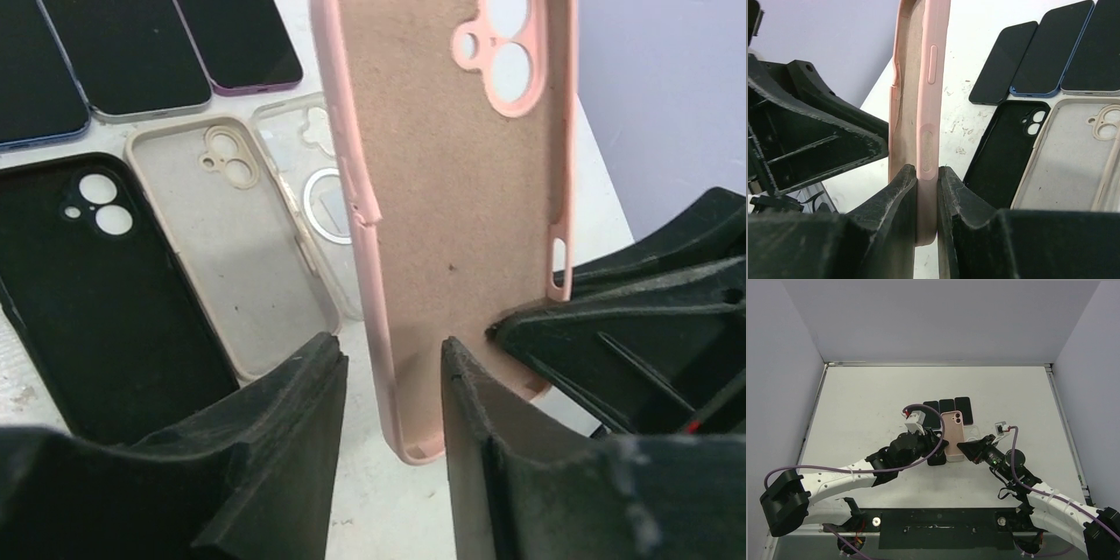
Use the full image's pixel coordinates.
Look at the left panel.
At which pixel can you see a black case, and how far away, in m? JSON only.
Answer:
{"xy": [79, 280], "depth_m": 0.251}

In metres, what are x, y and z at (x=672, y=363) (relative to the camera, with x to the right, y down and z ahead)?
(0.109, 0.031, 0.175)

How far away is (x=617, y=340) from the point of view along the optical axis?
17.2 cm

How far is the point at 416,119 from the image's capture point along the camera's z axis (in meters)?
0.130

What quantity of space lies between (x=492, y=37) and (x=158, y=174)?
0.702ft

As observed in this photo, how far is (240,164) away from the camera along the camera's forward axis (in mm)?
316

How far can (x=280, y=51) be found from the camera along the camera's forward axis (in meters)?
0.348

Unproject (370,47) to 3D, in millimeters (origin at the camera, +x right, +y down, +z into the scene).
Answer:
(0, -55, 119)

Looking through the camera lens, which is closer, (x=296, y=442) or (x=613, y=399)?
(x=296, y=442)

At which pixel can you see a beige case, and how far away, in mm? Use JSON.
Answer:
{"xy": [230, 233], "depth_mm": 301}

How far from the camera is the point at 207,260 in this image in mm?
290

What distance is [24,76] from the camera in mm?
255

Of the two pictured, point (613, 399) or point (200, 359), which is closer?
point (613, 399)

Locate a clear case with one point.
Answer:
(317,187)

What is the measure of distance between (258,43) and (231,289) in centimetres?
16.8

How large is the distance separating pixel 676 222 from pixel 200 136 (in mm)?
258

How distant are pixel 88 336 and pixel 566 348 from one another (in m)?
0.216

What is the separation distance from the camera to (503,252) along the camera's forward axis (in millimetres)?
159

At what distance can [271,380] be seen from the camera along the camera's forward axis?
0.105 m

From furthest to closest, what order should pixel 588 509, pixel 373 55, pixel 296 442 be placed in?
pixel 373 55 → pixel 296 442 → pixel 588 509
